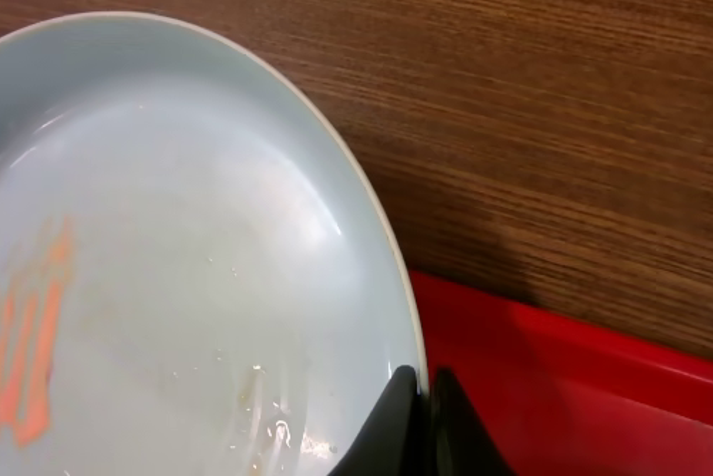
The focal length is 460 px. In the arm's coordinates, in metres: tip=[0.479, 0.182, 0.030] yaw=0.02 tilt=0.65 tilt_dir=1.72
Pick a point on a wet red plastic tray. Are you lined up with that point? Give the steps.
Wet red plastic tray: at (601, 405)
Spot straight below the gripper: (437, 368)
Offset right in the image ≈ 0.044 m
Offset up in the image ≈ -0.009 m
Image right, in the arm's axes = (cos(yaw), sin(yaw)) = (cos(0.02), sin(0.02)) = (1.000, 0.020)
Image up, in the arm's axes = (-sin(yaw), cos(yaw)) = (-0.020, 1.000)
Move = offset right × image right + offset up × image up = 0.044 × (1.000, 0.020) + (-0.009) × (-0.020, 1.000) = (0.044, -0.008) m
Goal = tip + move = (0.479, 0.182) + (0.044, -0.008) = (0.523, 0.174) m
Distance to move = √(0.044² + (-0.008)²) = 0.045 m
Lined up (within 0.02 m)? 0.045 ≥ 0.02, so no
